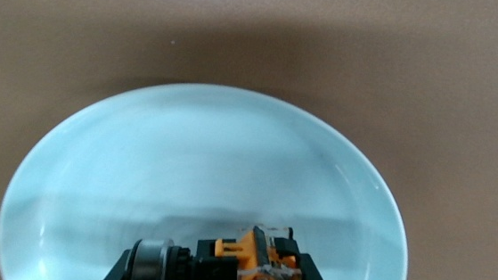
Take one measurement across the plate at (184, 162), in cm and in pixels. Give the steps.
True size: about 16.5 cm
Edges: (4, 198), (394, 201)
Apparent size = sqrt((394 - 4)^2 + (201 - 198)^2) = 390 px
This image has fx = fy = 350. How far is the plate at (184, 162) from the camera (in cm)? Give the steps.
Depth = focal length * true size / apparent size = 350 * 16.5 / 390 = 14.8 cm
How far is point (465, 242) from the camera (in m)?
0.172
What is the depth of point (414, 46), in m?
0.139
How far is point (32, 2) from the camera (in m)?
0.136
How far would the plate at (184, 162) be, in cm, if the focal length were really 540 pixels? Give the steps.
Depth = focal length * true size / apparent size = 540 * 16.5 / 390 = 22.8 cm
